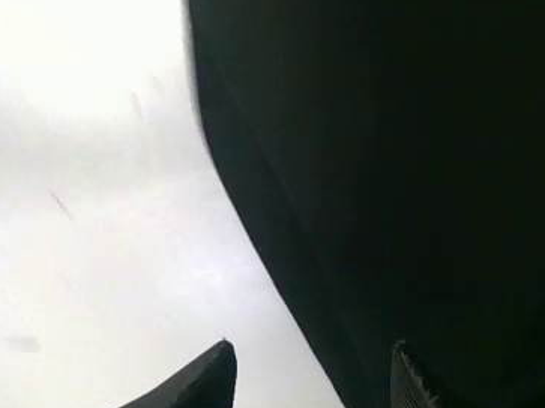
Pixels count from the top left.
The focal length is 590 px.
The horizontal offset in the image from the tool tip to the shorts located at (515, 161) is 7 centimetres to the right.
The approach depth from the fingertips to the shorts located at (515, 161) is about 8 centimetres.
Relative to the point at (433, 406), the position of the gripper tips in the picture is higher.
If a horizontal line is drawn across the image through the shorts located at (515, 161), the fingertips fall below it.
